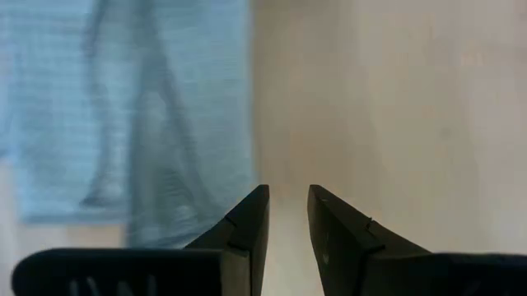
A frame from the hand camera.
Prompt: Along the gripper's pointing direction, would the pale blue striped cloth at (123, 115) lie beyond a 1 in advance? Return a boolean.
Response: true

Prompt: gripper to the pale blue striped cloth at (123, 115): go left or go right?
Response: I'm going with left.

